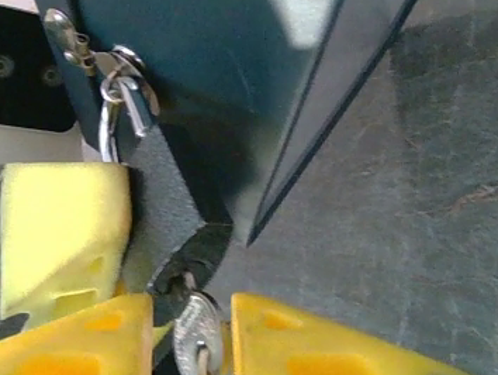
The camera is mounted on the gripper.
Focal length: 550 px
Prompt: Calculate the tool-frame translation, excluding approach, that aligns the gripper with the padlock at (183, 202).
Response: Left: 0.1 inches, up: 0.5 inches

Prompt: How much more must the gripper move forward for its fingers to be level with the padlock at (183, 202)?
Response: Approx. 0.6 inches

